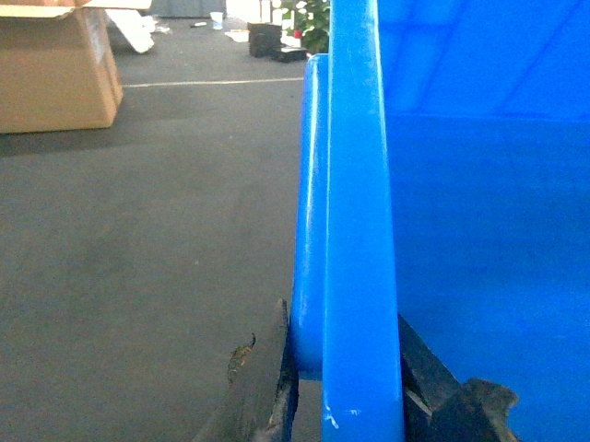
Distance of pixel 214,348 from the lens? -> It's about 0.422 m away.
Distance of pixel 173,122 from the lens? -> That's 0.979 m.
Where along the depth axis is pixel 197,288, counting from the camera? -> Looks like 0.502 m.
Camera-to-pixel 70,129 range? -> It's roughly 0.898 m from the lens.
What depth would a depth sensor at the camera report for pixel 22,155? -> Its depth is about 0.780 m.
Pixel 214,348 and pixel 70,129: distance? -> About 0.764 m.
Depth to pixel 79,292, please. -> Somewhere near 0.489 m.
